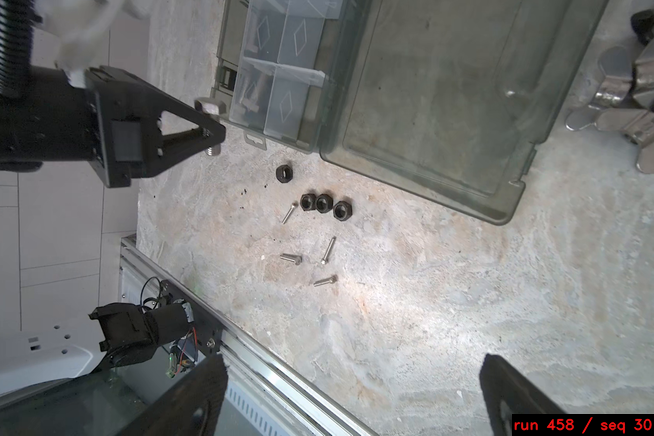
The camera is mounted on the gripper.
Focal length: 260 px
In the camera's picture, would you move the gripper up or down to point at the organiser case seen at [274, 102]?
The gripper should go up.

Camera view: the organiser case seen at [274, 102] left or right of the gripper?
Left, as far as I can tell.

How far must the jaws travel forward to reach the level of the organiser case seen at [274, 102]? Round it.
About 11 in along the axis.

